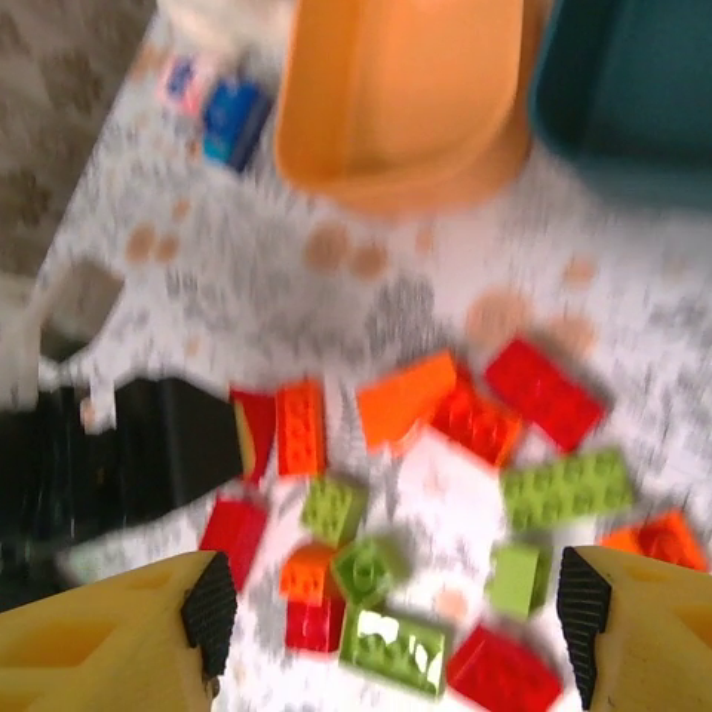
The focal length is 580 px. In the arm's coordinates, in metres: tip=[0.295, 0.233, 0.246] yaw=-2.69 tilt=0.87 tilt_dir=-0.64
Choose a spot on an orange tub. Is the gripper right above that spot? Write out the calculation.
Orange tub: pixel (404, 117)
Going straight down, the gripper lands at: (617, 548)
Error right in the image ≈ -0.103 m
Error up in the image ≈ 0.289 m
Image right, in the arm's axes = (cos(yaw), sin(yaw)) = (cos(-2.69), sin(-2.69)) = (-0.900, -0.436)
Image up, in the arm's axes = (-sin(yaw), cos(yaw)) = (0.436, -0.900)
Move = error right × image right + error up × image up = -0.103 × (-0.900, -0.436) + 0.289 × (0.436, -0.900) = (0.219, -0.215) m
New position = tip + move = (0.295, 0.233) + (0.219, -0.215) = (0.514, 0.018) m
Length of the move = √(0.219² + (-0.215)²) = 0.307 m
Lined up (within 0.02 m)? 0.307 ≥ 0.02, so no
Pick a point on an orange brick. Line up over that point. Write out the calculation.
Orange brick: pixel (301, 438)
Going straight down, the gripper lands at: (617, 548)
Error right in the image ≈ -0.186 m
Error up in the image ≈ 0.070 m
Image right, in the arm's axes = (cos(yaw), sin(yaw)) = (cos(-2.69), sin(-2.69)) = (-0.900, -0.436)
Image up, in the arm's axes = (-sin(yaw), cos(yaw)) = (0.436, -0.900)
Move = error right × image right + error up × image up = -0.186 × (-0.900, -0.436) + 0.070 × (0.436, -0.900) = (0.198, 0.018) m
New position = tip + move = (0.295, 0.233) + (0.198, 0.018) = (0.493, 0.251) m
Length of the move = √(0.198² + 0.018²) = 0.199 m
Lined up before the move (within 0.02 m)? 0.199 ≥ 0.02, so no
